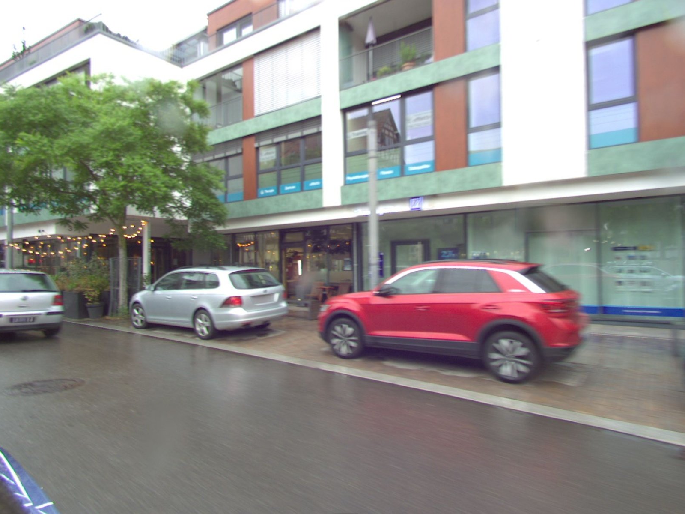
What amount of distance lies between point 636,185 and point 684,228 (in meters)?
1.94

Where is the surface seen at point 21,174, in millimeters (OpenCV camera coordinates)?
(-8060, -2029, 10831)

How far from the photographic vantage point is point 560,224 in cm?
1127

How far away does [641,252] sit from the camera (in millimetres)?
10197

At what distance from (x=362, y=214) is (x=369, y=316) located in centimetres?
681

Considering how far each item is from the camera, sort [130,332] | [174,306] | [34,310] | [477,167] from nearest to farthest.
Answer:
[34,310]
[174,306]
[477,167]
[130,332]

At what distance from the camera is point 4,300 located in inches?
297

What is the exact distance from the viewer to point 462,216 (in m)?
13.5

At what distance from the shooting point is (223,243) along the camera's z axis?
13.5m

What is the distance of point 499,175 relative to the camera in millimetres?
10454

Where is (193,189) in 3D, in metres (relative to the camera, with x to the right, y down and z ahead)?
(-4.23, -1.88, 12.18)

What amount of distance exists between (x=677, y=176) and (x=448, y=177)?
485 centimetres

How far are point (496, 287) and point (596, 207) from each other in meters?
6.76

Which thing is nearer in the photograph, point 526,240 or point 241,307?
point 241,307

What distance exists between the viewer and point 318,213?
1407 centimetres

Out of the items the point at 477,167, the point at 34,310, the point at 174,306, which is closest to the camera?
the point at 34,310

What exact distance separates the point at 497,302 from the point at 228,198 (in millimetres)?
13178

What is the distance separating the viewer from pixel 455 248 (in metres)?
14.5

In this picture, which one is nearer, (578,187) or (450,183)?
(578,187)

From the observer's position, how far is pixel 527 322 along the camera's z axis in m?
5.29

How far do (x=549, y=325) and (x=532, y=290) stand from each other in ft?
1.54

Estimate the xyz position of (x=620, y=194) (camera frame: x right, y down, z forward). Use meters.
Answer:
(6.33, -1.39, 9.63)
